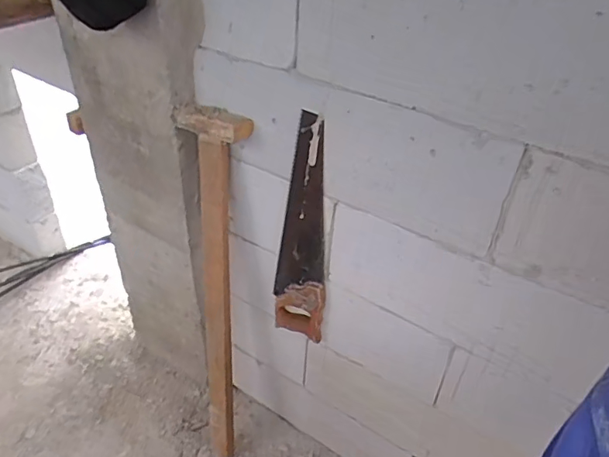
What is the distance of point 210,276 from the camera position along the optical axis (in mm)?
1093

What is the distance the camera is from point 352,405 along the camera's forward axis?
1.19m

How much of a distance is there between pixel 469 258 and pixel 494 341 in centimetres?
16.9

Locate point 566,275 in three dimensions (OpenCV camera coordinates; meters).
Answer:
(0.369, 0.066, 0.705)

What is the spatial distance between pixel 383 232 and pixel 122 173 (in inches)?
24.87

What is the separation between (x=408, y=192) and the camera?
2.586 ft

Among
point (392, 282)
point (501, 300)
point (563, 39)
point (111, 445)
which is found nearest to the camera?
point (563, 39)

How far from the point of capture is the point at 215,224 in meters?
1.01

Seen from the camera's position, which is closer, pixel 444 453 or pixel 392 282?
pixel 392 282

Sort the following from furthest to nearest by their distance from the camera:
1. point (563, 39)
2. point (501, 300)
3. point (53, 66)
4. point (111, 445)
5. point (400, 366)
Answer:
point (111, 445) → point (53, 66) → point (400, 366) → point (501, 300) → point (563, 39)

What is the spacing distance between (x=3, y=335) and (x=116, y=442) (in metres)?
0.57

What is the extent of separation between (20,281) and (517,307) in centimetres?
162.9

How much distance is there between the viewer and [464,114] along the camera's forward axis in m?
0.67

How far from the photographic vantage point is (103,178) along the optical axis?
1199 millimetres

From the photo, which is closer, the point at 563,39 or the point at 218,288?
the point at 563,39

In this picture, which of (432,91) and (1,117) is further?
(1,117)

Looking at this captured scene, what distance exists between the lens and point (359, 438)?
4.065 feet

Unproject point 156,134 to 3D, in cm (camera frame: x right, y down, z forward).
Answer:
(-29.2, -18.6, 99.2)

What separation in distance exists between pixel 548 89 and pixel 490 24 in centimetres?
10.4

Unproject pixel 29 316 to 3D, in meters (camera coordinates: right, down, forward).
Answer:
(-0.912, 0.291, 1.661)

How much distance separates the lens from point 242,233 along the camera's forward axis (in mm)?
1091

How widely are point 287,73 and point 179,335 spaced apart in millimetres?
878

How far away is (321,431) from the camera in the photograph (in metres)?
1.33
